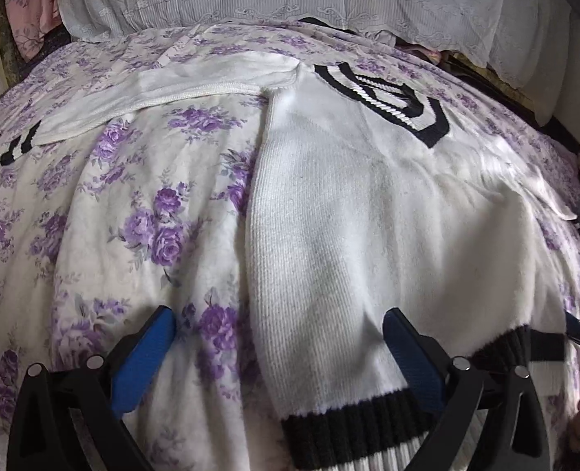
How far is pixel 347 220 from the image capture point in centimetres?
14.7

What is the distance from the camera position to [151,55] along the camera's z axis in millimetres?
320

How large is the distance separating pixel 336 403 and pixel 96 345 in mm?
105

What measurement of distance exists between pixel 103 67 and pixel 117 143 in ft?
1.27

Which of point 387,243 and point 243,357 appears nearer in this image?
point 243,357

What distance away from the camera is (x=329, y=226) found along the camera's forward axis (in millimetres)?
140

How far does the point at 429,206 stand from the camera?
169 millimetres

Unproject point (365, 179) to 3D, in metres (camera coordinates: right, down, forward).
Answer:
(0.054, -0.040, 0.172)

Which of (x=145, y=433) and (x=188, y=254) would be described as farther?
(x=188, y=254)

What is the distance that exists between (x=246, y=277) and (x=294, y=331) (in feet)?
0.11

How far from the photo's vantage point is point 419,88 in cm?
39.3

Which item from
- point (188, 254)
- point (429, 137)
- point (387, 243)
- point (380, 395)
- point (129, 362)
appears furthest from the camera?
point (429, 137)

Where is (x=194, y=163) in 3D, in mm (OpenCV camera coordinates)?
(-61, -47, 148)

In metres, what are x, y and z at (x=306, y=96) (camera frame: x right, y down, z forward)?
(0.019, -0.155, 0.250)

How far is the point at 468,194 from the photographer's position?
19.3cm

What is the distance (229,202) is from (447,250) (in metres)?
0.15

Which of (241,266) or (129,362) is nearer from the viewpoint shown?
(129,362)

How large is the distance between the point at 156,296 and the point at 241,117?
15.7 cm

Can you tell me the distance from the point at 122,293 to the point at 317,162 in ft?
0.48

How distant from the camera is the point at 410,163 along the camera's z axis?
19.9cm

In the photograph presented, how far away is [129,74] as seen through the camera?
10.44 inches

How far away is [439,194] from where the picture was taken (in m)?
0.18

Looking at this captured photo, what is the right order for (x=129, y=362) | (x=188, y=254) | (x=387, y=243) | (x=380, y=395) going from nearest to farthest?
(x=129, y=362), (x=380, y=395), (x=188, y=254), (x=387, y=243)
